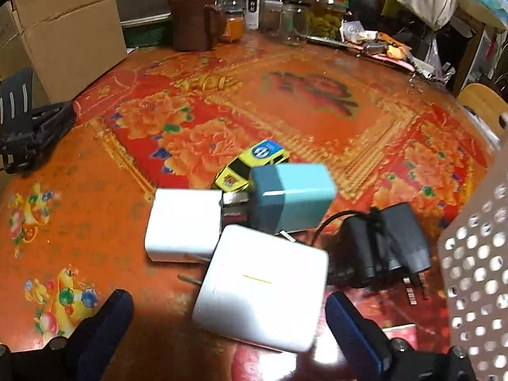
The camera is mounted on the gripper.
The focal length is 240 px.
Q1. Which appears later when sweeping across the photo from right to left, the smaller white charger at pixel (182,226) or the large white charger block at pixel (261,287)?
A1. the smaller white charger

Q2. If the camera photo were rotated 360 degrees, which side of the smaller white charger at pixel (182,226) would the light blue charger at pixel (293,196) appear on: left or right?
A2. right

